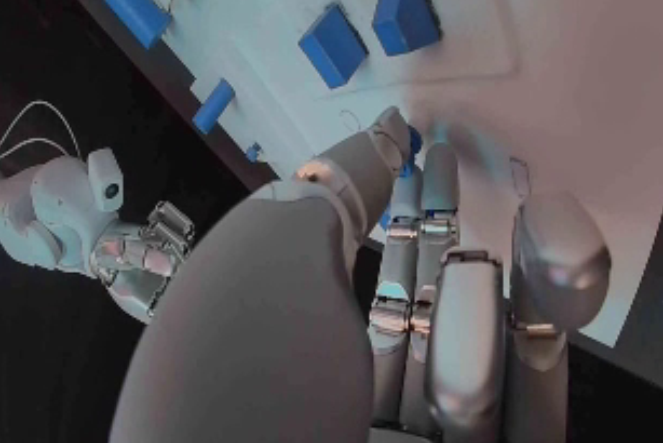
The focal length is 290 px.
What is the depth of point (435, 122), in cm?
12.5
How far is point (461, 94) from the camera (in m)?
0.103
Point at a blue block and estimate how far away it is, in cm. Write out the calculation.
Pixel: (333, 48)
Edge pixels: (317, 23), (352, 72)
Apparent size = √((352 - 317)² + (72 - 23)²) = 60 px
True size ≈ 2.0 cm
Depth = focal length · true size / apparent size = 290 · 2.0 / 60 = 9.7 cm
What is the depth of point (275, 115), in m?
0.217
